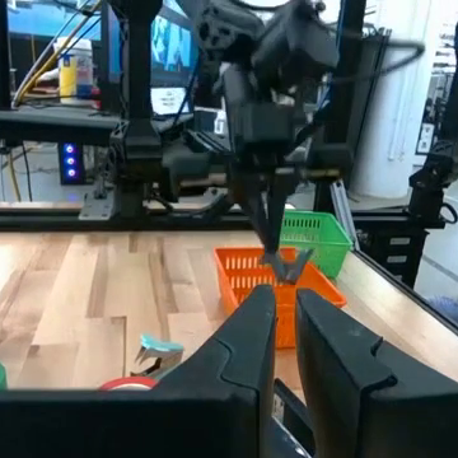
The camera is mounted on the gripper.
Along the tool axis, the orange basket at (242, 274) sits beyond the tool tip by 37.6 centimeters.
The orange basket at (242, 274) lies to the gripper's left.
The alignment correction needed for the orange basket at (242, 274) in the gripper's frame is 1.9 centimeters to the left and 17.2 centimeters down.
